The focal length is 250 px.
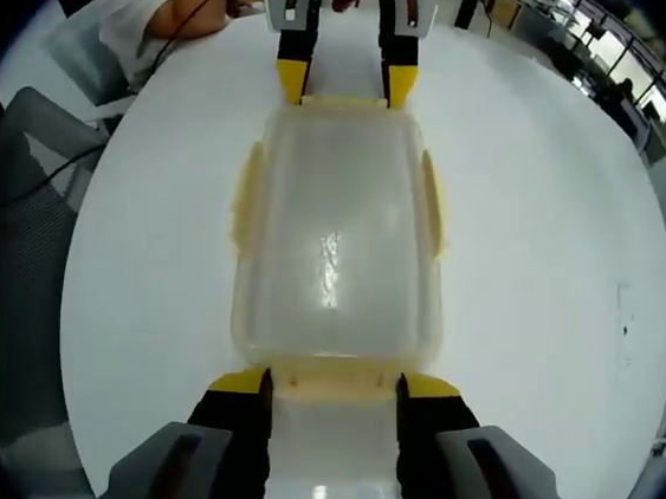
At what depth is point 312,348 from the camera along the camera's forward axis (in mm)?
120

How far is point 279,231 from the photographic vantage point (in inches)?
5.54

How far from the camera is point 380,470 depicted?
0.10 meters

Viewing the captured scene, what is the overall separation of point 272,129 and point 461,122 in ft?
0.52

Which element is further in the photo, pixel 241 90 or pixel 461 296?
pixel 241 90

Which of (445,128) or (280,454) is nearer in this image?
(280,454)

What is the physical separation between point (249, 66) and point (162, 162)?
13.7 centimetres

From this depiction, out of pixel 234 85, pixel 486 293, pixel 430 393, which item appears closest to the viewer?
pixel 430 393

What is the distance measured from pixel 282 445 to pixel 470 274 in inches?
5.88

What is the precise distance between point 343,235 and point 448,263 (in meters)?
0.07

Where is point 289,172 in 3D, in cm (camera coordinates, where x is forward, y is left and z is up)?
(15.3, 2.8, 5.0)

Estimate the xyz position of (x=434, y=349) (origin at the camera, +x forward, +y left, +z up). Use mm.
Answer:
(123, -57, -55)

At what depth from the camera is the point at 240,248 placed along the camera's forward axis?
0.451 ft

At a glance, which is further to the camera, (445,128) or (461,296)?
(445,128)

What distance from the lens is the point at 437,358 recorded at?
122 millimetres

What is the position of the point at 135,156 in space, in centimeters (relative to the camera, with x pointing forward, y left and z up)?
(16.8, 18.2, 9.0)

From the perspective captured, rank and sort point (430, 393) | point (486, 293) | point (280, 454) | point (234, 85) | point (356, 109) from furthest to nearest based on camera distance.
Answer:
point (234, 85), point (356, 109), point (486, 293), point (280, 454), point (430, 393)

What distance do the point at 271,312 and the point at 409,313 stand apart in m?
0.07

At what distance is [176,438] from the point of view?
0.05 meters

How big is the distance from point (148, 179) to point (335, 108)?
0.523ft

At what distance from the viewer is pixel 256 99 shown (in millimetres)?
181

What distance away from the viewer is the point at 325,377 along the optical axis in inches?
4.26

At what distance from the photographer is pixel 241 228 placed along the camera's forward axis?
0.14 meters
